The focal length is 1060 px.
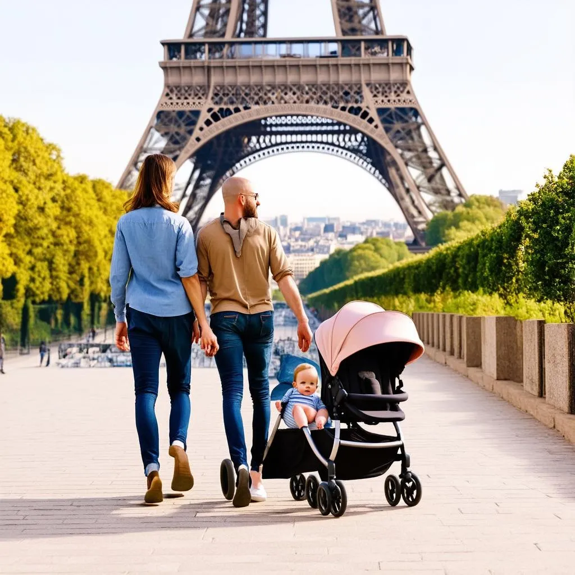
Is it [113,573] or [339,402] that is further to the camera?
[339,402]

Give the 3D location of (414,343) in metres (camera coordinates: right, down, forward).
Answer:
(0.65, 0.29, 5.45)

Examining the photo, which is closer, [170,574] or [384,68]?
[170,574]

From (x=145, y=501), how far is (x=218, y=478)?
89 cm

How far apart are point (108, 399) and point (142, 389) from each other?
6.41 metres

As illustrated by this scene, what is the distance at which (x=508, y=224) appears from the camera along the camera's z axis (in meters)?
14.4

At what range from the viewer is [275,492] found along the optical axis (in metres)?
5.91

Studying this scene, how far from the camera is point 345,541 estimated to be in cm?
453

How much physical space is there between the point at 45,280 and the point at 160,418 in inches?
953

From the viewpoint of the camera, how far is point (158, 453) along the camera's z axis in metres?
5.54

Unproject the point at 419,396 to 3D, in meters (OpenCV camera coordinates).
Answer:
(1.45, 1.19, 11.63)

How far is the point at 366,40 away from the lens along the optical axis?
54188 millimetres

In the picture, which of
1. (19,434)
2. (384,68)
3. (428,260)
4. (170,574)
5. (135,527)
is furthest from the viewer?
(384,68)

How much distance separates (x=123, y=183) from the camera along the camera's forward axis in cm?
5106

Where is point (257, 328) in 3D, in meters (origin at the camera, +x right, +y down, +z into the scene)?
(-0.16, 0.21, 5.55)

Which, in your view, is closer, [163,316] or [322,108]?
[163,316]

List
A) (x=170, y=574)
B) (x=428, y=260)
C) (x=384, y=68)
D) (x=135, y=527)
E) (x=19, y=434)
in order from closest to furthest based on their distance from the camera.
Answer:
(x=170, y=574)
(x=135, y=527)
(x=19, y=434)
(x=428, y=260)
(x=384, y=68)

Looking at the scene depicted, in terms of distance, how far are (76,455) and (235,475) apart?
1.85 metres

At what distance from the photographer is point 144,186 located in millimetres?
5695

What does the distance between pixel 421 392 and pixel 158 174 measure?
718cm

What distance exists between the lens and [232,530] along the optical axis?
15.6ft

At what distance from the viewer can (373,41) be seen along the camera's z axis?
54.2m

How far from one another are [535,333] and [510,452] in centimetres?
235
